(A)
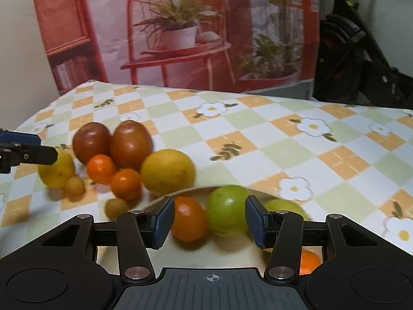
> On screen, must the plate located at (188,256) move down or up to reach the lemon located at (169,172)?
up
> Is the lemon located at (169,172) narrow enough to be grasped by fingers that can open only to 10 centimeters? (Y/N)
Y
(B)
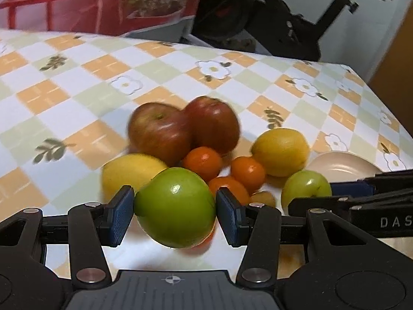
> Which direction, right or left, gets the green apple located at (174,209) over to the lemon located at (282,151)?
right
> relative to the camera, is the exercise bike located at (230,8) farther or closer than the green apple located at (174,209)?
farther
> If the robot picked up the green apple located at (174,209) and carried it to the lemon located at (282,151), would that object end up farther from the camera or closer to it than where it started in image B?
farther
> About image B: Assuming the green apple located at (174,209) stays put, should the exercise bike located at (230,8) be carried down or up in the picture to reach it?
down
